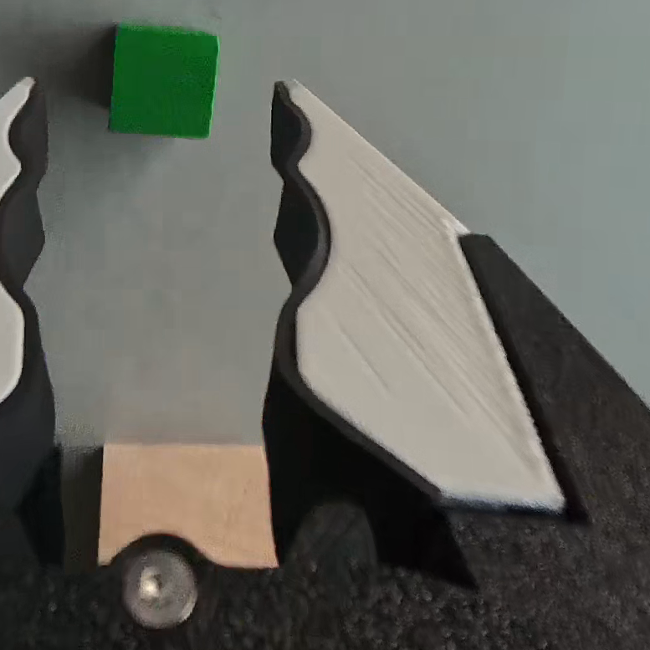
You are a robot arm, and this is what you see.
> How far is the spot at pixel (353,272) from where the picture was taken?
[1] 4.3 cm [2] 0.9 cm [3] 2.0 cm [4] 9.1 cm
4
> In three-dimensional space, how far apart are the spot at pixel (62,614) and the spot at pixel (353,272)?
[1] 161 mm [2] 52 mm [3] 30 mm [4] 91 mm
2
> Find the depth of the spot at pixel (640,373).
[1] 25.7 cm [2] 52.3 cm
1
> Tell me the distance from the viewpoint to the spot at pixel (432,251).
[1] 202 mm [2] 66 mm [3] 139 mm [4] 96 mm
4
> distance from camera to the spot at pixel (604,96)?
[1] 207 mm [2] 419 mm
1
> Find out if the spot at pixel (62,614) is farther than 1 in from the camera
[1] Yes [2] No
1
